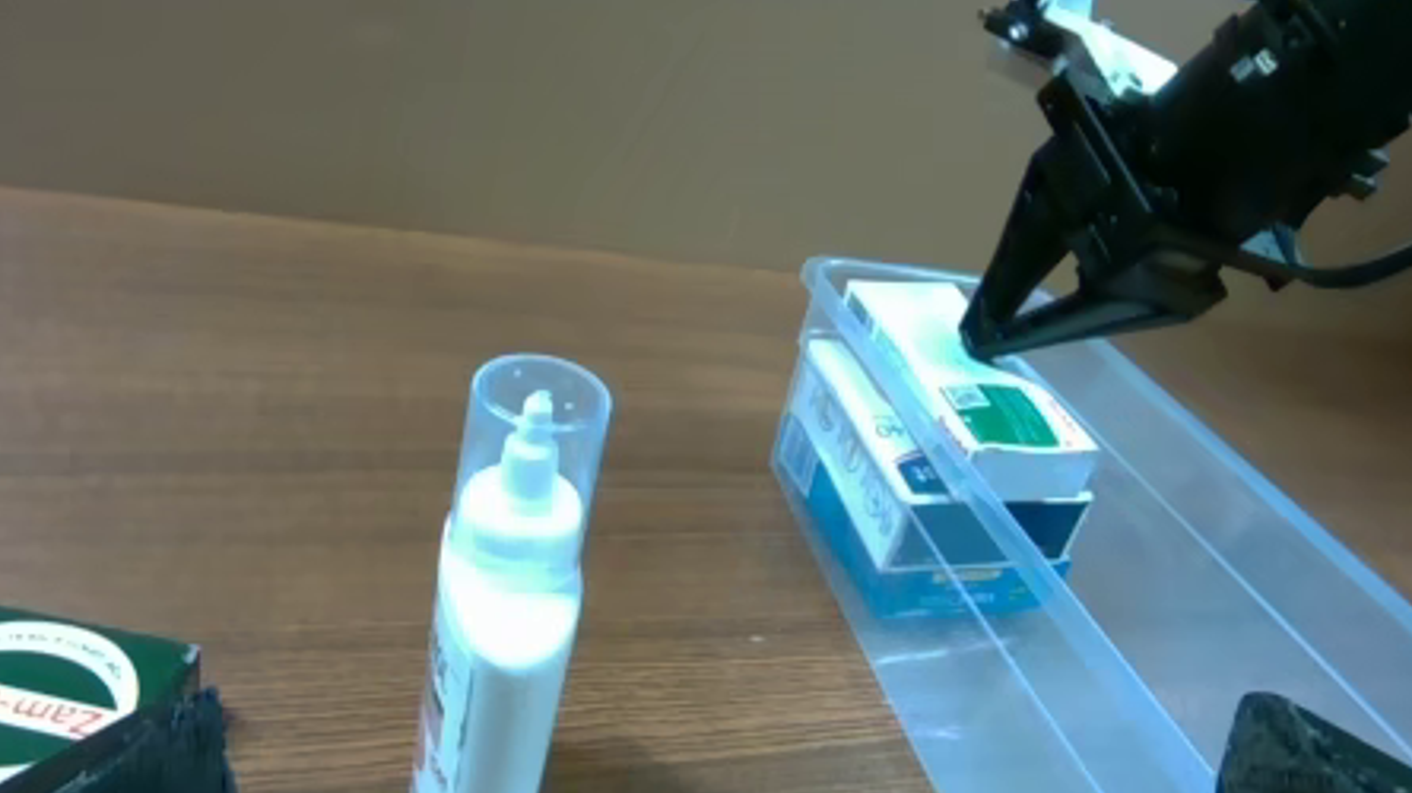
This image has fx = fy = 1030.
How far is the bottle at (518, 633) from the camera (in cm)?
22.1
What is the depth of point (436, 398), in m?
0.46
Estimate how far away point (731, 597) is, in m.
0.39
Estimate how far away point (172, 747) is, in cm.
8.6
